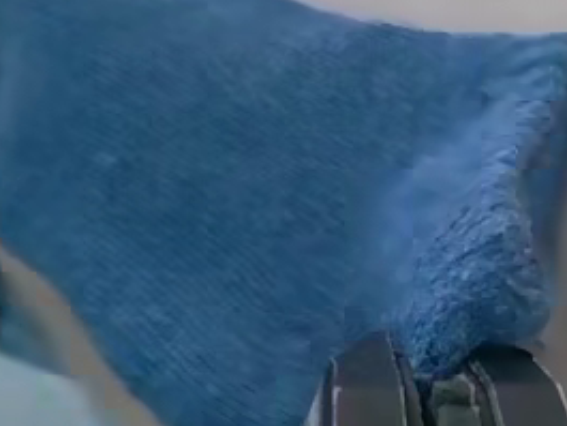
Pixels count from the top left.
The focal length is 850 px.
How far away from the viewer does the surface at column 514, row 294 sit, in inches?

Somewhere near 3.4 in.

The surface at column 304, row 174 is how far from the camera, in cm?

The depth is 14.4 cm.

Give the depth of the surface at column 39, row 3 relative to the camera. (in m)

0.203 m.

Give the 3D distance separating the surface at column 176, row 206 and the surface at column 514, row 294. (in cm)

They're about 9.0 cm apart.

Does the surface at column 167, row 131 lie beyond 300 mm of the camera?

No.

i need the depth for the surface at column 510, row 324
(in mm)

It's 87 mm away.

